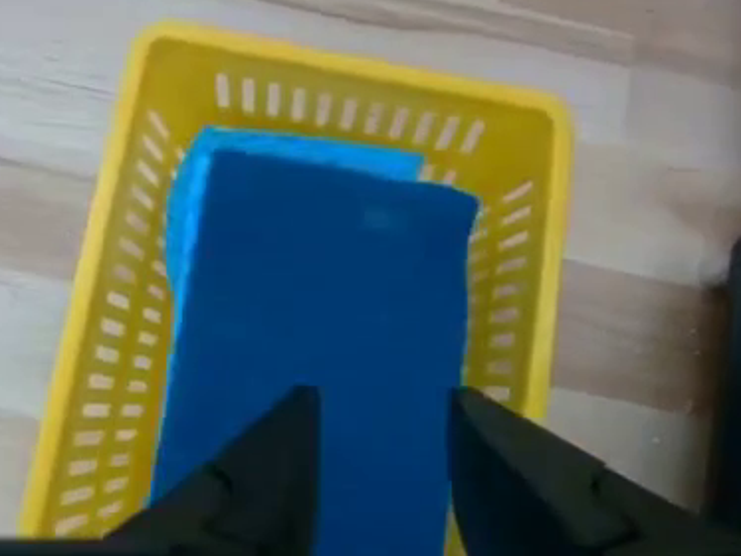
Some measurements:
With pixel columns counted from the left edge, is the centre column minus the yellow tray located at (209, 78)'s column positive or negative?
positive
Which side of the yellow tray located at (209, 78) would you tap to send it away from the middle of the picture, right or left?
right
